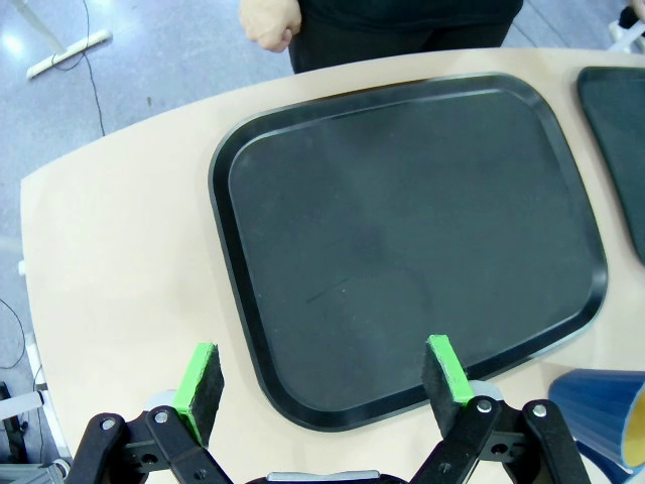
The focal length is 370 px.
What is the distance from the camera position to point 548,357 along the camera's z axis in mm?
285

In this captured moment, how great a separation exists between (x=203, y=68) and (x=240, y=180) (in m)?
1.202

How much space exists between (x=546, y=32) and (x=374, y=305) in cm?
188.8

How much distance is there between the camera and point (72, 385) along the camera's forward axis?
262mm

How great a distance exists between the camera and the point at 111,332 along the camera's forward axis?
0.273m

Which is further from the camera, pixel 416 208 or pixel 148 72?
pixel 148 72

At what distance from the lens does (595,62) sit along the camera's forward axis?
346 mm

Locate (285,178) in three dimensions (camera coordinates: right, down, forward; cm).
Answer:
(-2.9, -5.6, 29.5)

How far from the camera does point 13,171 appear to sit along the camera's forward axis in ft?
3.816

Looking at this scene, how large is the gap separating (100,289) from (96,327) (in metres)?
0.033

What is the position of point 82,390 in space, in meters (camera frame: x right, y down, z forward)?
(-0.217, 0.129, 0.262)

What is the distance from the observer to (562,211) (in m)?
0.303

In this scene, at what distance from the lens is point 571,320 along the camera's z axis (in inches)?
11.28

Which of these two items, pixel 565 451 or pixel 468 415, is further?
pixel 468 415

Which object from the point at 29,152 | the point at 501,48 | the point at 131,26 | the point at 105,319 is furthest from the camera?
the point at 131,26

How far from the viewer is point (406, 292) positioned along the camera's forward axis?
11.24 inches

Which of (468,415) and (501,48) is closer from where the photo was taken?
(468,415)

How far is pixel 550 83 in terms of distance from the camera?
332 mm

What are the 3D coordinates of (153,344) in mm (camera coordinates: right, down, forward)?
(-139, 80, 273)

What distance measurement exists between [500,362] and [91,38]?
187.5 centimetres

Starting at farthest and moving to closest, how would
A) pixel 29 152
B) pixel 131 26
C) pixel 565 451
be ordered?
1. pixel 131 26
2. pixel 29 152
3. pixel 565 451

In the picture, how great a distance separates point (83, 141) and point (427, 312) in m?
1.448

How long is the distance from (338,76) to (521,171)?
0.197 metres
